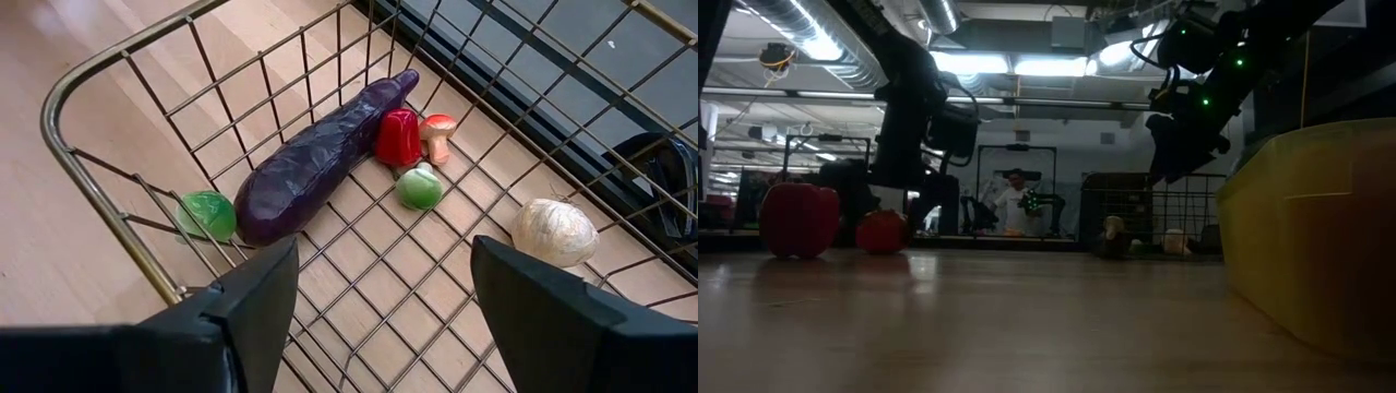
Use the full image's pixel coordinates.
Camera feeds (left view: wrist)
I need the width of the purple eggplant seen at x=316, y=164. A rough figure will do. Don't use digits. four centimetres
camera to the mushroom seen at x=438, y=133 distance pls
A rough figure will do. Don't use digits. twenty-six centimetres
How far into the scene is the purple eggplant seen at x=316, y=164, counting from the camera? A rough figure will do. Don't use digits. twenty-one centimetres
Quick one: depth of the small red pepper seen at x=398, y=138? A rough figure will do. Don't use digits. twenty-four centimetres
